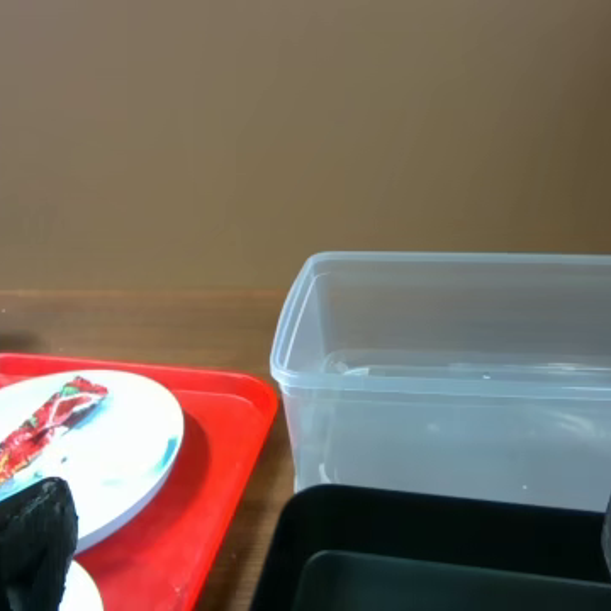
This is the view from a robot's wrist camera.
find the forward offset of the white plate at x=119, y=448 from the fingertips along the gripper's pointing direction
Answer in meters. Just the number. 0.223
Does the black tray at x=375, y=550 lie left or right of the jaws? right
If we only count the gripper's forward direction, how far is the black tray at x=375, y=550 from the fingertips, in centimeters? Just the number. 14.8
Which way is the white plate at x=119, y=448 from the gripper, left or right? left
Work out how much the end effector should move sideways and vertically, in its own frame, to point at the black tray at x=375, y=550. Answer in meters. 0.019 to the right and 0.179 down
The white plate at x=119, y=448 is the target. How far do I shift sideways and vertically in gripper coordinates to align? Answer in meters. 0.149 to the left and 0.171 down
